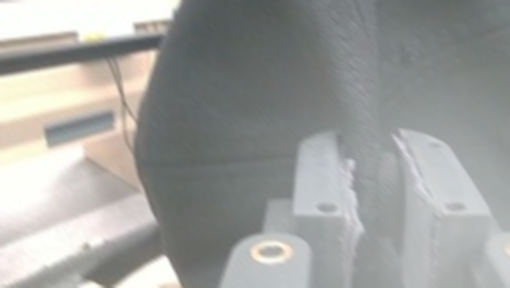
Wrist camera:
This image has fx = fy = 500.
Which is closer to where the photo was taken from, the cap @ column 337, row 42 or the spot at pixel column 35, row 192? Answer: Looking at the cap @ column 337, row 42 and the spot at pixel column 35, row 192, what sits nearer the lens is the cap @ column 337, row 42.
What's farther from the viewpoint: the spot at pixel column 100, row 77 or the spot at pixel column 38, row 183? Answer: Comparing how far the spot at pixel column 100, row 77 and the spot at pixel column 38, row 183 are from the camera, the farther is the spot at pixel column 38, row 183.
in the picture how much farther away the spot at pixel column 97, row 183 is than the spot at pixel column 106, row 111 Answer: The camera's distance to the spot at pixel column 97, row 183 is greater than its distance to the spot at pixel column 106, row 111 by 0.29 m.
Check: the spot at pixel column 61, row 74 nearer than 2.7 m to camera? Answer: Yes.
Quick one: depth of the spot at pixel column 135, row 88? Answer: Along the camera's viewing axis, the spot at pixel column 135, row 88 is 1.67 m out.
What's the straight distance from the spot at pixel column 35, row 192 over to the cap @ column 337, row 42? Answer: Taking depth into account, the spot at pixel column 35, row 192 and the cap @ column 337, row 42 are 1.93 m apart.
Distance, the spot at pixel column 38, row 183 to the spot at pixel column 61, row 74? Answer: The spot at pixel column 38, row 183 and the spot at pixel column 61, row 74 are 0.60 m apart.
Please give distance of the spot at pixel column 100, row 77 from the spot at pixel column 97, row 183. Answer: In the real scene, the spot at pixel column 100, row 77 and the spot at pixel column 97, row 183 are separated by 0.50 m, point to point.
